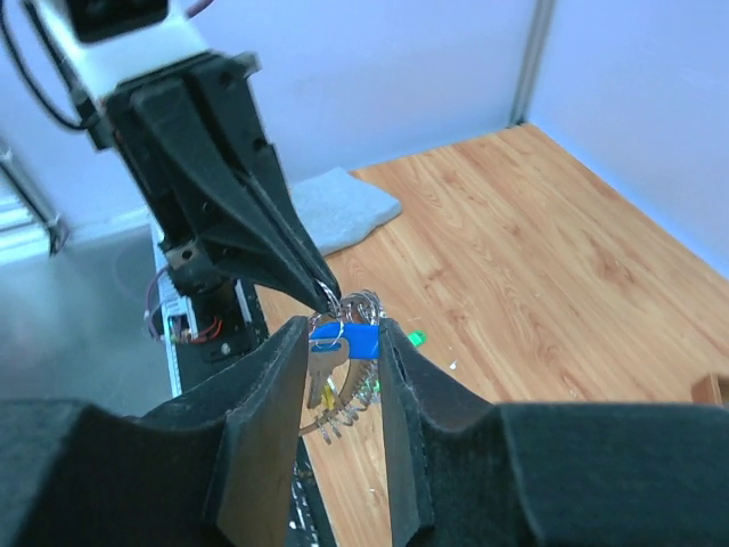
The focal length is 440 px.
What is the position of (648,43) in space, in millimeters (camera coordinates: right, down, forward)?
(476, -375, 724)

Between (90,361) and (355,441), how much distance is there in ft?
1.340

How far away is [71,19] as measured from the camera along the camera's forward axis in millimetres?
175

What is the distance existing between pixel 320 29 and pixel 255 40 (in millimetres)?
115

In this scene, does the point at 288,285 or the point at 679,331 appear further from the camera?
the point at 679,331

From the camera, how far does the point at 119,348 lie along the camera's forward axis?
2.163ft

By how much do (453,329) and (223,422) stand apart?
0.622m

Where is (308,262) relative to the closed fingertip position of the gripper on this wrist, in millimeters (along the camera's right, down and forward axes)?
(-18, -23, 57)

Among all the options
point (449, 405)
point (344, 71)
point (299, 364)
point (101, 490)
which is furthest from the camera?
point (344, 71)

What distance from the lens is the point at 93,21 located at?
180mm

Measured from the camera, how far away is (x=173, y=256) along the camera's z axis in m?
0.239

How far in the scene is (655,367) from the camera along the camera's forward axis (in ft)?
1.994

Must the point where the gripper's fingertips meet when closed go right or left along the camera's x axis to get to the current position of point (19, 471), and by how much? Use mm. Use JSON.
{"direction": "left", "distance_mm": 17}

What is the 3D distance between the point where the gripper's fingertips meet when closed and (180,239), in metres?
0.135

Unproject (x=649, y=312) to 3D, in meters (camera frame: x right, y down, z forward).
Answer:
(0.439, 0.064, 0.667)

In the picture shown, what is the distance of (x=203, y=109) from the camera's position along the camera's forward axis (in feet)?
0.654

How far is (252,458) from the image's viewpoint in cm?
6.9

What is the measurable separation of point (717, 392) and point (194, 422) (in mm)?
667

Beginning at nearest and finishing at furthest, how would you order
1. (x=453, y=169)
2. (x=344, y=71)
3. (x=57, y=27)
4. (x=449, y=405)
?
(x=449, y=405)
(x=57, y=27)
(x=344, y=71)
(x=453, y=169)

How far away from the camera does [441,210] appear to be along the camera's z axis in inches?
32.94

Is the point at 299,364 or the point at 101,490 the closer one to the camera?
the point at 101,490

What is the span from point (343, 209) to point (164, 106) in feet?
2.072

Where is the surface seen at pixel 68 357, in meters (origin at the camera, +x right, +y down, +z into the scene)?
(-0.434, 0.129, 0.652)

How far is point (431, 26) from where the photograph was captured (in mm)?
835

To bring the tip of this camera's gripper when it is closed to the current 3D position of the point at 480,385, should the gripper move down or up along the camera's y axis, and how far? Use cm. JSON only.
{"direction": "down", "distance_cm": 13.7}

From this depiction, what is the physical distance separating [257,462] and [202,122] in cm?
17.4

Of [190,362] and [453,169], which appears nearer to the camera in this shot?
[190,362]
